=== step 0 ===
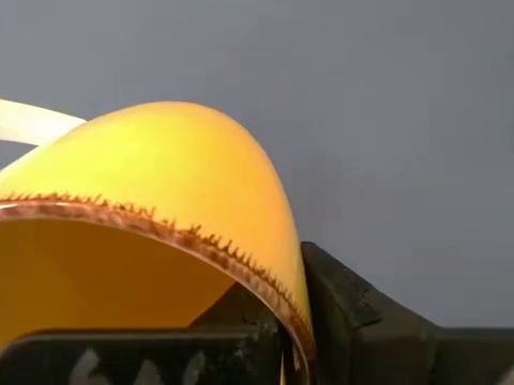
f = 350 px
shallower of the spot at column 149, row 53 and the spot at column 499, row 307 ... the spot at column 149, row 53
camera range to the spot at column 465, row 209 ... 0.216 meters
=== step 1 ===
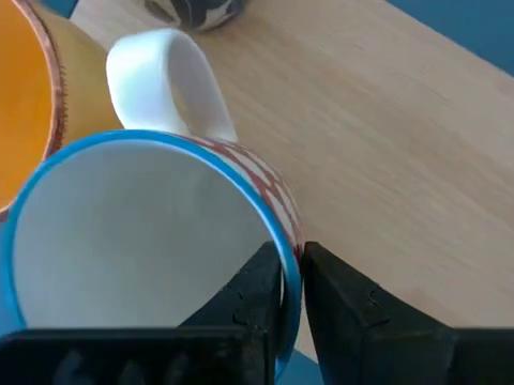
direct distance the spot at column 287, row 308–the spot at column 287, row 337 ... 0.007 meters
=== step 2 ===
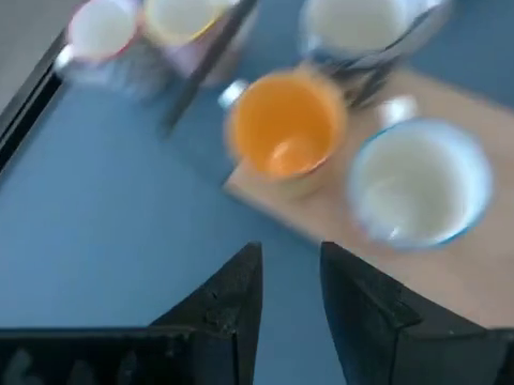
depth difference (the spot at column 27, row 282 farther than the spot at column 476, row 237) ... 0.127 meters
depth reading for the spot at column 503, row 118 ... 0.324 meters
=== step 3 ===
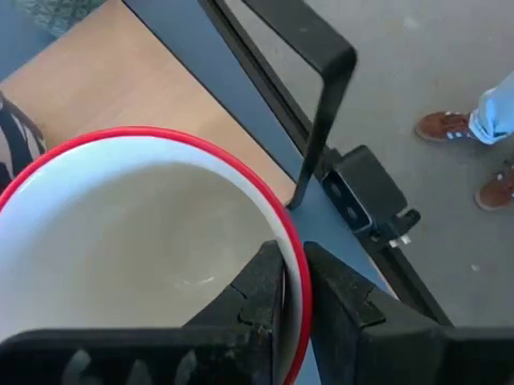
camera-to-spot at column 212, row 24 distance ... 0.281 meters
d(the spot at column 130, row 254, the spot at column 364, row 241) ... 0.157 meters
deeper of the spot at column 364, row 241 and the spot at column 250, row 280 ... the spot at column 364, row 241
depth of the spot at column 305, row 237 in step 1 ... 0.204 meters
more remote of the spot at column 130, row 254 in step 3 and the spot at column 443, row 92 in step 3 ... the spot at column 443, row 92 in step 3
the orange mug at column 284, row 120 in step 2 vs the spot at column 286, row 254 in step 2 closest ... the orange mug at column 284, row 120 in step 2
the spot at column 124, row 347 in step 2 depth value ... 0.035 meters
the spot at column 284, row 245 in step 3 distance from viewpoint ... 0.089 meters
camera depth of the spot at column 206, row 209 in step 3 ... 0.130 meters
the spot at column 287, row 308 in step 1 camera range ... 0.083 meters
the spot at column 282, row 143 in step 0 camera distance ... 0.203 meters
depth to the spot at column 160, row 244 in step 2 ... 0.409 meters
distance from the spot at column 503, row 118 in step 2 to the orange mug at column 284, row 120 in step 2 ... 0.221 meters
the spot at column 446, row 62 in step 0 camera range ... 0.198 meters
